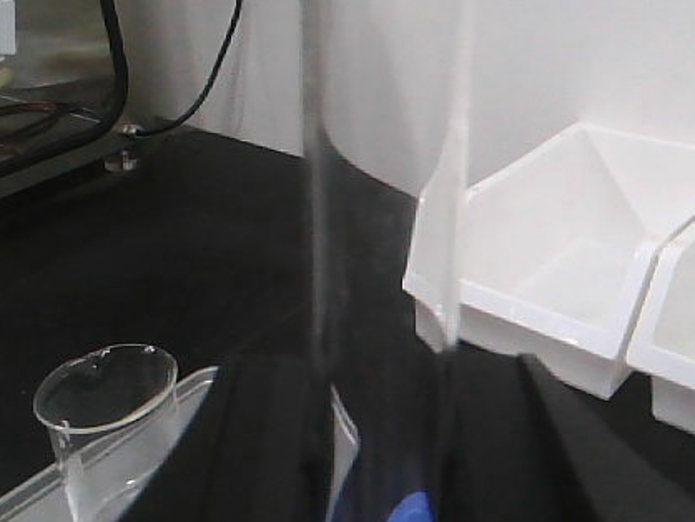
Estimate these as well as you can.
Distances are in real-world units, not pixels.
[INFO] range the spot at (117, 115) to the spot at (492, 9): 46.8 centimetres.
[INFO] more distant of the spot at (105, 486) / the spot at (354, 95): The spot at (105, 486).
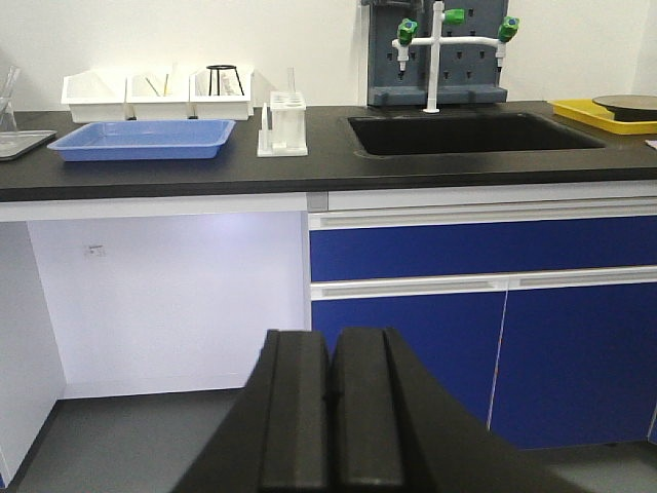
[INFO] range the spot at (254, 86) to the yellow tray at pixel (585, 108): 92.5 centimetres.
[INFO] more distant of the yellow tray at pixel (585, 108) / the spot at (507, 259): The yellow tray at pixel (585, 108).
